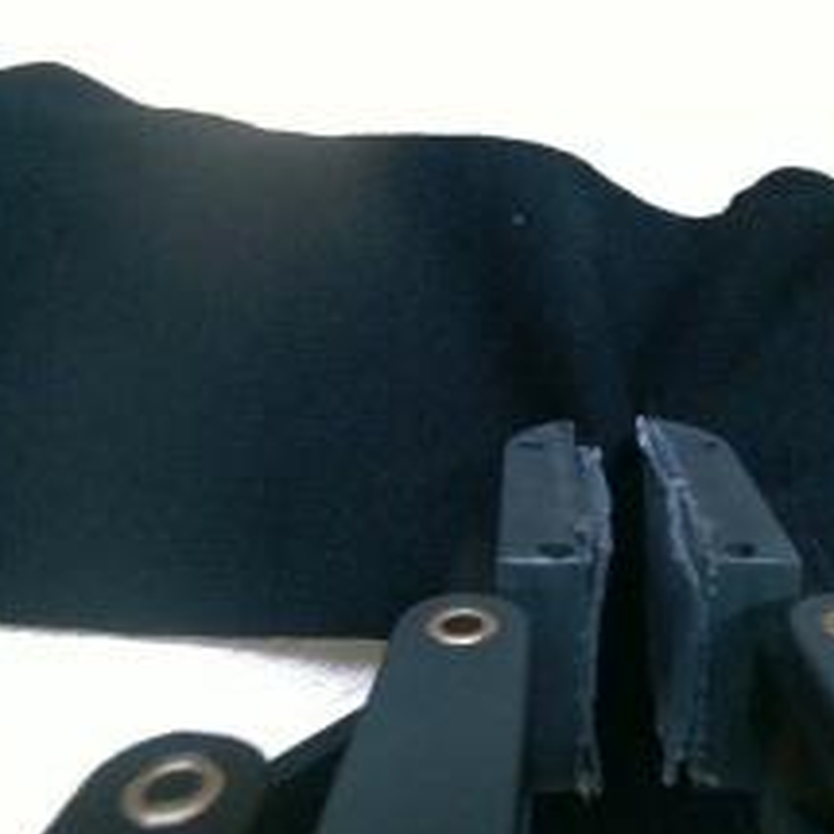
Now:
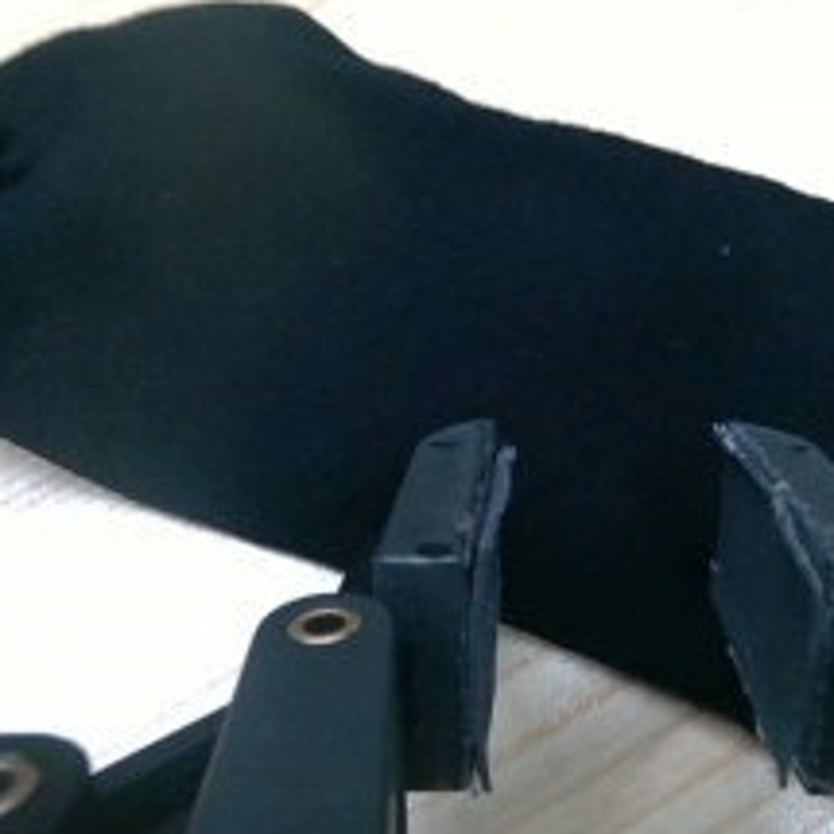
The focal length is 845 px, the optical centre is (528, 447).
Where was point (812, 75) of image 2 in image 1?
out of view
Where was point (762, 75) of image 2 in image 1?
out of view
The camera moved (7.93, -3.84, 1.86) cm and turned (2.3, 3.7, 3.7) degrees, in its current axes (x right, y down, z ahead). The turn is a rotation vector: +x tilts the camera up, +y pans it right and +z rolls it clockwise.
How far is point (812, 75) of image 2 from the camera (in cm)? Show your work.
Same point in image 1: out of view, so can't triangulate
Depth by eye ~ 15.0 cm
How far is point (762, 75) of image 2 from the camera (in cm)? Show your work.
Same point in image 1: out of view, so can't triangulate
Depth by eye ~ 15.0 cm
